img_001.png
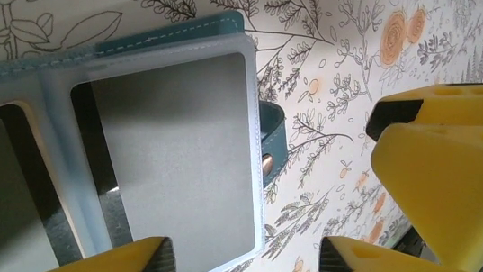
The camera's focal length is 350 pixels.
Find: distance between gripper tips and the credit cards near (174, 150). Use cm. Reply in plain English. Distance from the claw tips to the credit cards near (174, 150) is estimated at 4.0 centimetres.
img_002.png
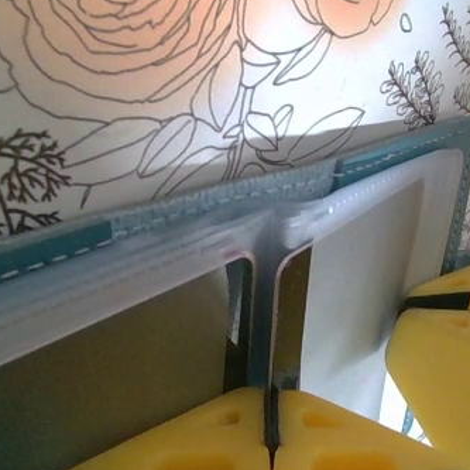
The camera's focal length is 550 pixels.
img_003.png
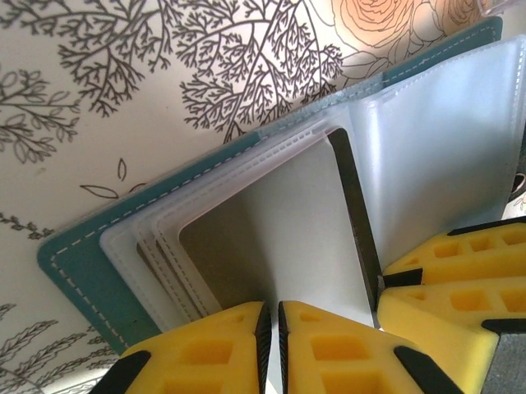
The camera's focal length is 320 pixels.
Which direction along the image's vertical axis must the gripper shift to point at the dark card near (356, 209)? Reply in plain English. In my own camera frame, to point at the dark card near (356, 209) I have to go up.
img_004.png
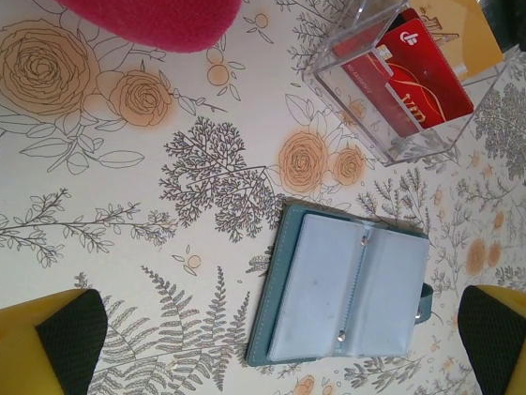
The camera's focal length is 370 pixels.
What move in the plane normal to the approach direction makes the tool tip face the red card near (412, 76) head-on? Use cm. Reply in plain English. In the wrist camera view, aligning the jaws with the red card near (412, 76) takes a move of 8.5 centimetres to the right and 2.5 centimetres up.
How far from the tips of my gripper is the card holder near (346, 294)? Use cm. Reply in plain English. The Euclidean distance from the gripper fingertips to the card holder near (346, 294) is 17.6 centimetres.
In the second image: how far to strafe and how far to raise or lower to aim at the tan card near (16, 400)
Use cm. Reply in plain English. The lateral and vertical move bringing the gripper in line with the tan card near (16, 400) is 3.0 centimetres to the left and 2.4 centimetres up.
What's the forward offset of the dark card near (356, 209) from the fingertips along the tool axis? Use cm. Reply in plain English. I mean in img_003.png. Measured along the approach axis, the fingertips are short of the dark card near (356, 209) by 2.1 centimetres.
